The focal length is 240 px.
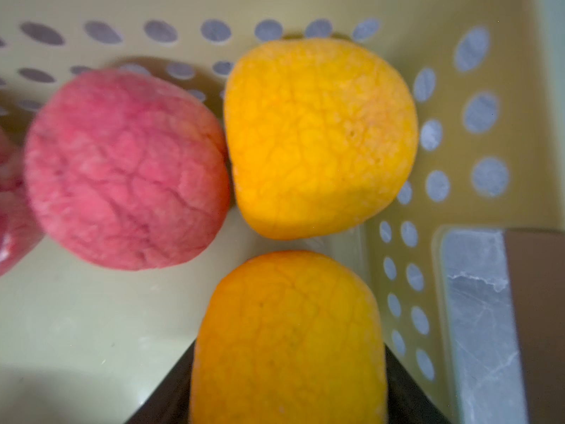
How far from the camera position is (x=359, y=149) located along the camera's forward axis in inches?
2.33

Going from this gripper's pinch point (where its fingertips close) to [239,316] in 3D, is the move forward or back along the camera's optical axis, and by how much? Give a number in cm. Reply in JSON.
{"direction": "back", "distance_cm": 2.9}

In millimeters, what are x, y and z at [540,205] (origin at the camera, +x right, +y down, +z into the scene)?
(54, -1, 48)

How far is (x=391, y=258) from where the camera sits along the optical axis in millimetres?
95

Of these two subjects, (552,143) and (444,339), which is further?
(444,339)

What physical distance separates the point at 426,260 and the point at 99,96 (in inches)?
4.05

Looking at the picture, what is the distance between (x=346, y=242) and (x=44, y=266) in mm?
135

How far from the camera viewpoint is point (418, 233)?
79 mm

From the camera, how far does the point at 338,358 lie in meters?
0.062

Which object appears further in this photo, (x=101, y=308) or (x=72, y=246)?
(x=101, y=308)

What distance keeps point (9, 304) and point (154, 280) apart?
0.191 ft

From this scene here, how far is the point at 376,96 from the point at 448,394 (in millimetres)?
87

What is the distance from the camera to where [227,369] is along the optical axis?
6.1 cm

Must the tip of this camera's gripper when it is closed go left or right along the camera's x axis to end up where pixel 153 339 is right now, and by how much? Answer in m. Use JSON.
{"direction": "left", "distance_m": 0.061}

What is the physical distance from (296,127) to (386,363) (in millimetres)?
81

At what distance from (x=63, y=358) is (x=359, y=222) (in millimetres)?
135

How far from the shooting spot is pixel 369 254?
11.1 centimetres

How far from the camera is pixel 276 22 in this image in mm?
59

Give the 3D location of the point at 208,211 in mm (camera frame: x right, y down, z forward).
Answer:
(-22, 0, 71)

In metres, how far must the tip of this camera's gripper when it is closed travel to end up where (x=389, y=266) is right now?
0.050

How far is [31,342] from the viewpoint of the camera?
0.105 meters

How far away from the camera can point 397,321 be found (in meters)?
0.096

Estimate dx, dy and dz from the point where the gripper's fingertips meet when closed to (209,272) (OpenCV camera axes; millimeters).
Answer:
(-37, -23, 15)

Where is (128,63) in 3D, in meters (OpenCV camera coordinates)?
(-0.044, -0.040, 0.069)

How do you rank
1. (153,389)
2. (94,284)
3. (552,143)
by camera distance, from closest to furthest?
(552,143) → (153,389) → (94,284)

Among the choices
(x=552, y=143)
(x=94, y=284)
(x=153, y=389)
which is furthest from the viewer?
(x=94, y=284)

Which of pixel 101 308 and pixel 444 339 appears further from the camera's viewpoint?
pixel 101 308
